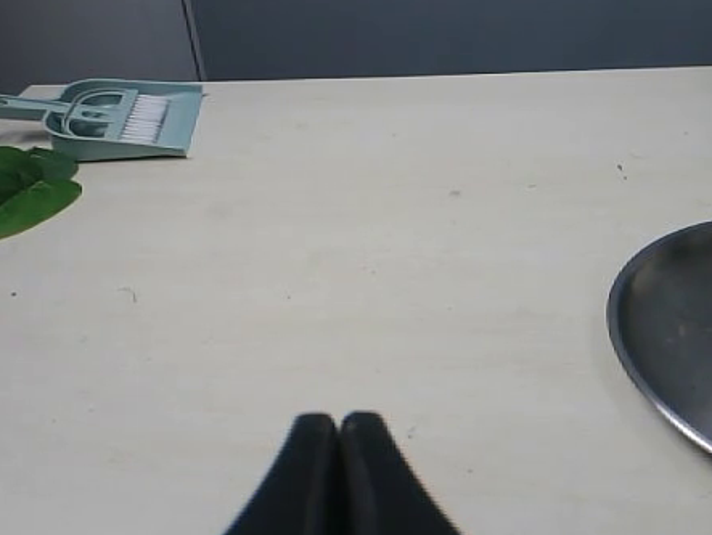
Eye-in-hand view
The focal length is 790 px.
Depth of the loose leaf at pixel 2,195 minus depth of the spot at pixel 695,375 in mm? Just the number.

174

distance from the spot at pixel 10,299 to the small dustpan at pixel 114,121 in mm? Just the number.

207

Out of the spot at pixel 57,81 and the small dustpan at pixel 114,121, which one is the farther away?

spot at pixel 57,81

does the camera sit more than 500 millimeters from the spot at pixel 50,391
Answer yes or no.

no

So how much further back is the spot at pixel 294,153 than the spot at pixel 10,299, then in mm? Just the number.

123

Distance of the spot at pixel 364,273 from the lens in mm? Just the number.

448

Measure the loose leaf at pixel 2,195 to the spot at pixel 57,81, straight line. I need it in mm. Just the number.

643

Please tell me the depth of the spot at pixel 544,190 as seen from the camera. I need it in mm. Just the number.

506

